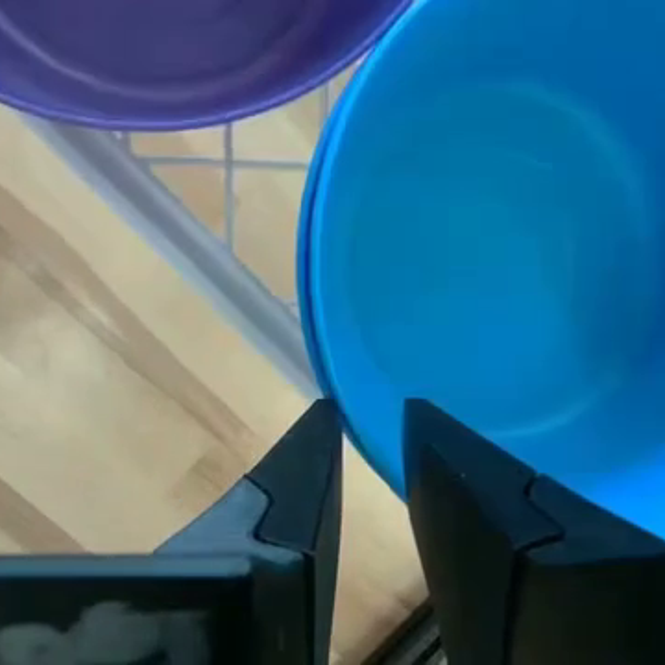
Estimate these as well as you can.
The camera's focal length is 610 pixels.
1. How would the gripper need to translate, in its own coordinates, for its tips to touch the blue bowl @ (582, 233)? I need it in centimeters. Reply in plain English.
5 centimetres to the right, 3 centimetres up and 5 centimetres forward in the gripper frame.
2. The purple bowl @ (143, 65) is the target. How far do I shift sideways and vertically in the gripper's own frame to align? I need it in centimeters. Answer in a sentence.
The sideways and vertical offset from the gripper's axis to the purple bowl @ (143, 65) is 5 centimetres to the left and 6 centimetres up.
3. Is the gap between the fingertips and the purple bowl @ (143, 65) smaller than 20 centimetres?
Yes
